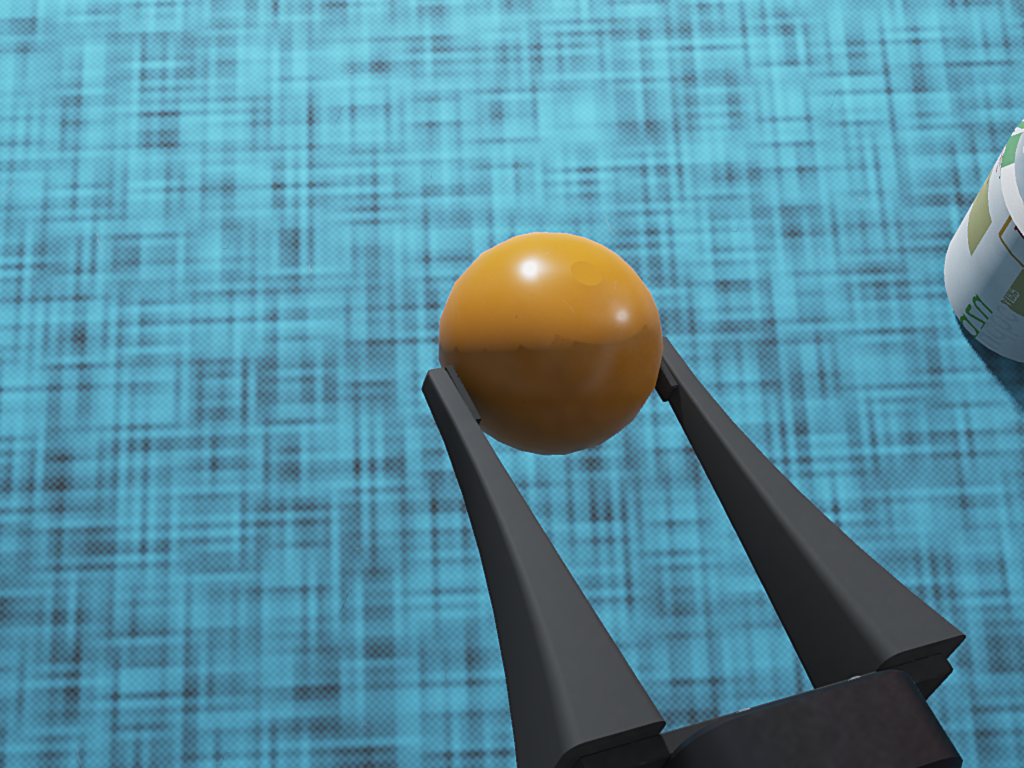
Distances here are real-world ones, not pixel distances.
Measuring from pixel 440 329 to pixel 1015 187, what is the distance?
21.9 cm

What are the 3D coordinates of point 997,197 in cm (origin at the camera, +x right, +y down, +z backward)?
(16.3, -6.2, -61.2)

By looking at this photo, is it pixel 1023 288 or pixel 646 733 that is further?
pixel 1023 288

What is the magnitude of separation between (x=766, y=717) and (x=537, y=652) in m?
0.055

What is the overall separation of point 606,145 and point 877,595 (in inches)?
11.29

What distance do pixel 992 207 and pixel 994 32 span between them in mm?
138

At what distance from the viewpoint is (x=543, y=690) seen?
42.2 cm

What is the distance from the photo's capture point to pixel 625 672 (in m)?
0.425

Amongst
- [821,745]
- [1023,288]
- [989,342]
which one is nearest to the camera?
[821,745]

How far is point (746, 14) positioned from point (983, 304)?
6.27 inches

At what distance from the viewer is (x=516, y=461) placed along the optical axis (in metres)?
0.664

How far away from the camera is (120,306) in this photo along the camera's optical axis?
0.683 m

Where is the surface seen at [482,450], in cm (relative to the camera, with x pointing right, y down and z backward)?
(-0.8, 1.7, -46.9)

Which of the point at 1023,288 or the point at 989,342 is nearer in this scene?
the point at 1023,288

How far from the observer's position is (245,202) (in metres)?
0.698

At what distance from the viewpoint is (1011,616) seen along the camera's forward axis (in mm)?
646

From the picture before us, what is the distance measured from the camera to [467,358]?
48.3cm

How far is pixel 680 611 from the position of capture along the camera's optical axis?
0.645m

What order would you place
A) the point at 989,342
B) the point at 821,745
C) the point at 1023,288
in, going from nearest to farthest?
1. the point at 821,745
2. the point at 1023,288
3. the point at 989,342

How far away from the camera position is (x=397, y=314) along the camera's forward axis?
68.3 centimetres

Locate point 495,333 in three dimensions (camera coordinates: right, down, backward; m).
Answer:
(-0.004, -0.013, -0.477)

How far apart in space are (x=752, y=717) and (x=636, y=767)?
0.094 ft
